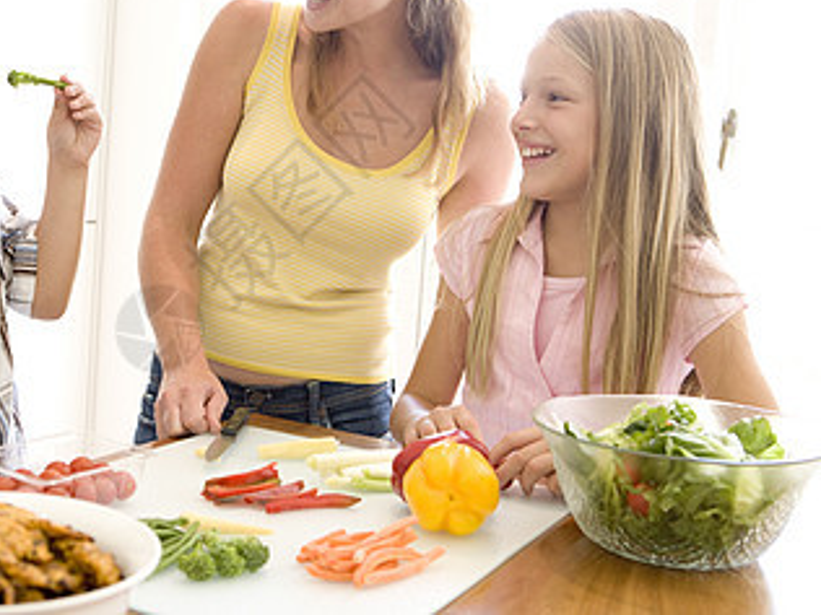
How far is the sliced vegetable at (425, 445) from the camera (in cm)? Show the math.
Edge pixels: (390, 481), (482, 442)
True size ~ 9.7 cm
Apparent size = sqrt((482 - 390)**2 + (481 - 442)**2) = 100 px
Focal length ~ 1160 px
Depth = focal length * true size / apparent size = 1160 * 9.7 / 100 = 112.5 cm
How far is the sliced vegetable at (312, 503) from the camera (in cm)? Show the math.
Edge pixels: (265, 505), (359, 498)
True size ~ 9.2 cm
Apparent size = sqrt((359 - 265)**2 + (505 - 498)**2) = 94 px
Depth = focal length * true size / apparent size = 1160 * 9.2 / 94 = 113.5 cm
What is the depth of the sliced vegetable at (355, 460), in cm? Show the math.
Edge pixels: (308, 467), (396, 451)
True size ~ 9.6 cm
Apparent size = sqrt((396 - 308)**2 + (467 - 451)**2) = 89 px
Depth = focal length * true size / apparent size = 1160 * 9.6 / 89 = 125.1 cm
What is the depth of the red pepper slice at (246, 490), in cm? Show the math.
Edge pixels: (201, 492), (279, 486)
True size ~ 7.5 cm
Apparent size = sqrt((279 - 201)**2 + (492 - 486)**2) = 78 px
Depth = focal length * true size / apparent size = 1160 * 7.5 / 78 = 111.5 cm
